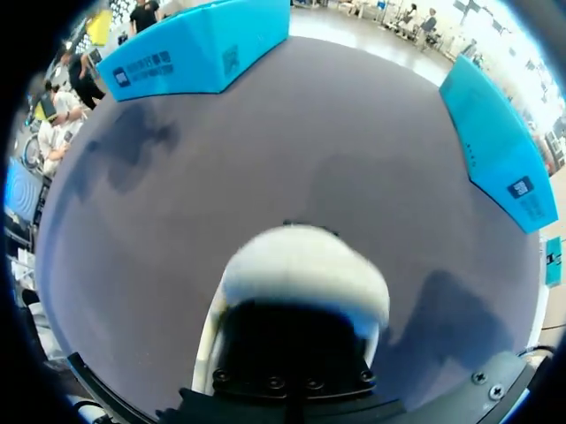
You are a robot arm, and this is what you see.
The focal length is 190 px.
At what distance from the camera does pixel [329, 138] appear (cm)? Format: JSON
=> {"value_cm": 19.2}
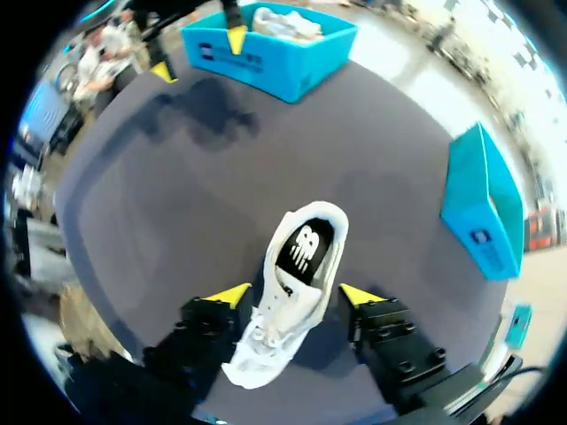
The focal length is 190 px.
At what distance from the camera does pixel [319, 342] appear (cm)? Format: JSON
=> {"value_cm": 25.4}
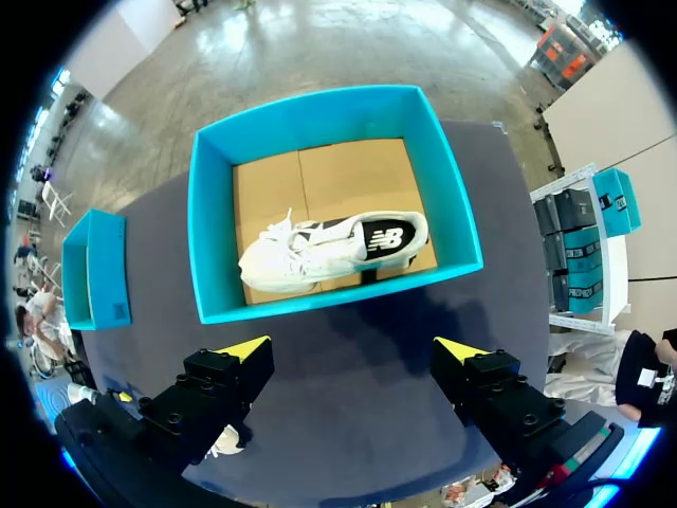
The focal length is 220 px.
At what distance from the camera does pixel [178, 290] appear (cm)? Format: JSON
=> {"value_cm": 36.8}
